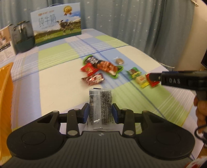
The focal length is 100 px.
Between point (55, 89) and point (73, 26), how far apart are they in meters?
0.424

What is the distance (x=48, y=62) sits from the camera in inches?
11.82

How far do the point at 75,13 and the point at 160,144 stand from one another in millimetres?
593

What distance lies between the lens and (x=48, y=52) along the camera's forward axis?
0.357 metres

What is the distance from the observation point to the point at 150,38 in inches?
43.38

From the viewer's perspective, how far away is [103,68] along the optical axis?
25.5 centimetres

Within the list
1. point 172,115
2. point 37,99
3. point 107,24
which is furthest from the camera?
point 107,24

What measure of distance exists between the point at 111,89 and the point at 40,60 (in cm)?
28.9

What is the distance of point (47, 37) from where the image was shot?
1.399ft

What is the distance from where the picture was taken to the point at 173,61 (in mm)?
993

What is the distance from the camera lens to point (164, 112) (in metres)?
0.170

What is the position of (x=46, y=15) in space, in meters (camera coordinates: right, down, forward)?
(-0.281, -0.343, 0.347)

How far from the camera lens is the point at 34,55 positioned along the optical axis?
34.6 centimetres

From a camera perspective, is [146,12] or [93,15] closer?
[93,15]

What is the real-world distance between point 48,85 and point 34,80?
0.061 m

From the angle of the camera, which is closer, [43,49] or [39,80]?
[39,80]

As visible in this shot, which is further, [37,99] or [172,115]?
[37,99]

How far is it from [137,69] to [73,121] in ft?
0.751

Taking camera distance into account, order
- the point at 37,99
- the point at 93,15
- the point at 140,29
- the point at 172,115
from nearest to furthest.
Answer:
the point at 172,115
the point at 37,99
the point at 93,15
the point at 140,29

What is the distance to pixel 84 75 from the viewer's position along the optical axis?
25.2 centimetres

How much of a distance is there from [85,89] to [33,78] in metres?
0.171

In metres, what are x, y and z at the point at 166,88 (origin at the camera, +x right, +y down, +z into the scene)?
(0.181, 0.019, 0.223)

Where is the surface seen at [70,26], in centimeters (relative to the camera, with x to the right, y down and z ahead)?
(-17.4, -31.0, 46.2)
